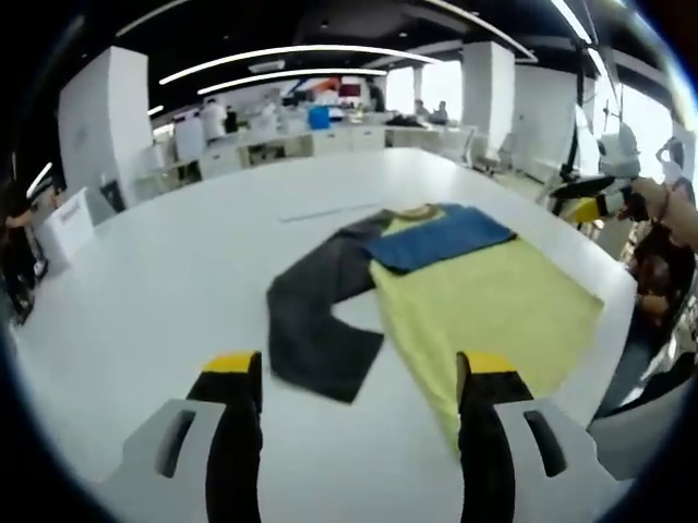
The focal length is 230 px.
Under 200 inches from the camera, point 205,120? Yes.
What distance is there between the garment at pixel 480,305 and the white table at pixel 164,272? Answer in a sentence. The distance separating the garment at pixel 480,305 and the white table at pixel 164,272 is roughly 20.8 inches.
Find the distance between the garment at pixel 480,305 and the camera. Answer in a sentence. The depth of the garment at pixel 480,305 is 10.4 inches.
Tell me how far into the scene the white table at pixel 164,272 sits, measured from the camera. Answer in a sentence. The white table at pixel 164,272 lies at roughly 12.8 inches from the camera.
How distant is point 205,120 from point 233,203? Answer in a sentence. The distance of point 233,203 from point 205,120 is about 151.9 inches.
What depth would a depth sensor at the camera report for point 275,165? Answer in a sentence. The estimated depth of point 275,165 from the camera is 34.3 inches.
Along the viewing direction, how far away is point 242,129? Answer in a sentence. Point 242,129 appears at a camera distance of 154.3 inches.
